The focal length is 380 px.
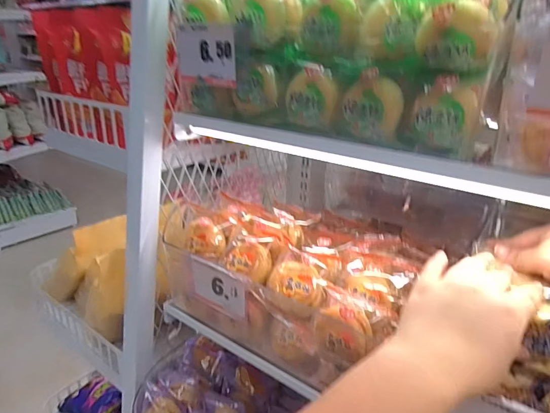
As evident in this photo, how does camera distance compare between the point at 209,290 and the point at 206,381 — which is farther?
the point at 206,381

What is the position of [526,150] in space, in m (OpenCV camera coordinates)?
(0.176, -0.039, 0.268)

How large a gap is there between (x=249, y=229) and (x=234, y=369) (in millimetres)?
209

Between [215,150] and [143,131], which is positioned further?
[215,150]

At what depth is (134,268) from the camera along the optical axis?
19.92 inches

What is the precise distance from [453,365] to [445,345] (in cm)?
1.2

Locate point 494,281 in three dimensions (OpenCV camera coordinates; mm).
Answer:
(168, 57, 294)

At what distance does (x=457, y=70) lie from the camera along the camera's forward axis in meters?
0.29

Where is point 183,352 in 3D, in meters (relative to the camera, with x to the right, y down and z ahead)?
(-0.137, 0.219, 0.574)

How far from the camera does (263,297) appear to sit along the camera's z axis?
16.10 inches

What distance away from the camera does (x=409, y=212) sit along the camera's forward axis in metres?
0.80

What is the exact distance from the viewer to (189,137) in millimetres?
481

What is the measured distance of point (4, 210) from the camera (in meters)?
1.69

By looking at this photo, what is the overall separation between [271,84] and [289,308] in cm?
22.6

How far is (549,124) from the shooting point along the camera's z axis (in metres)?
0.25

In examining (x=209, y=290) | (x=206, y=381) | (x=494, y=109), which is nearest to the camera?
(x=494, y=109)

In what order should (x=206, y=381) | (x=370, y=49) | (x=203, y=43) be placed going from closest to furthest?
(x=370, y=49) < (x=203, y=43) < (x=206, y=381)

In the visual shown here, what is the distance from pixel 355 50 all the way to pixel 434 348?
23.6cm

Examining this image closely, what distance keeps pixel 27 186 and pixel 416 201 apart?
176.5 centimetres

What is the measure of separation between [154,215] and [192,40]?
0.22 meters

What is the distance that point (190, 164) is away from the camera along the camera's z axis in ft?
1.82

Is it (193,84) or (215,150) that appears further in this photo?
(215,150)

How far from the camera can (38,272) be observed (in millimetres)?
768
